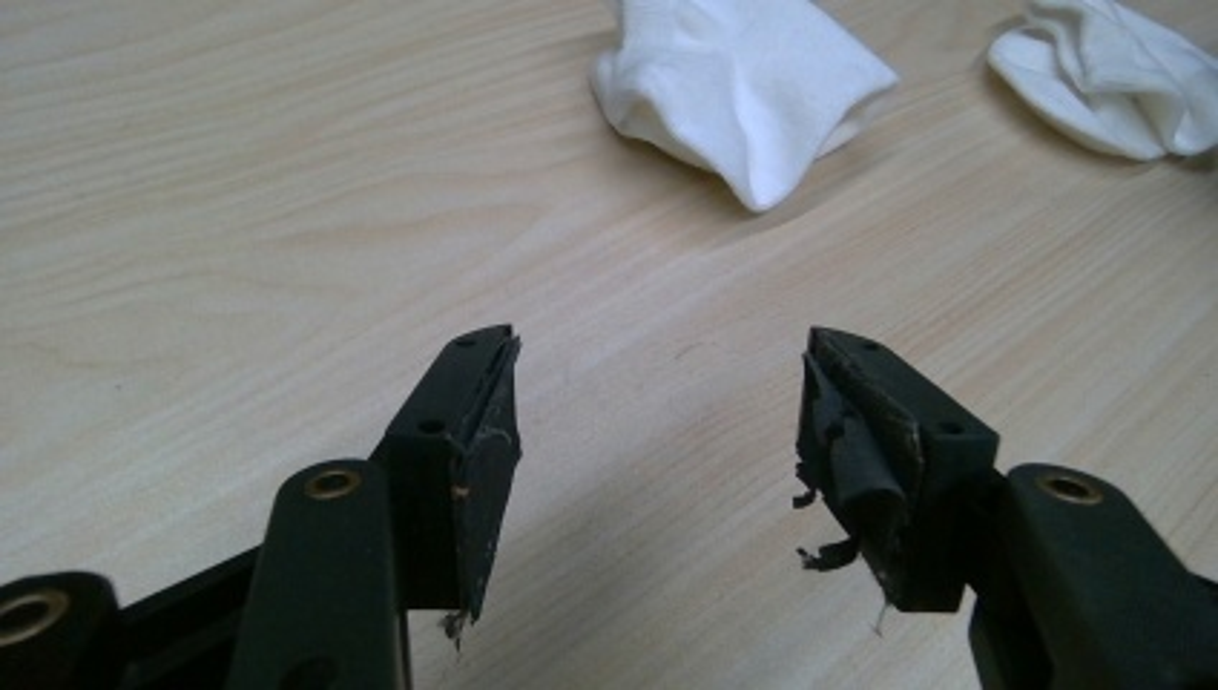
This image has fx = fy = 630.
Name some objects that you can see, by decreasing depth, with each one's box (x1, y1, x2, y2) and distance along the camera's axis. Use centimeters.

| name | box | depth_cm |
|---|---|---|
| white cloth | [988, 0, 1218, 161] | 24.0 |
| white cloth | [592, 0, 896, 213] | 19.2 |

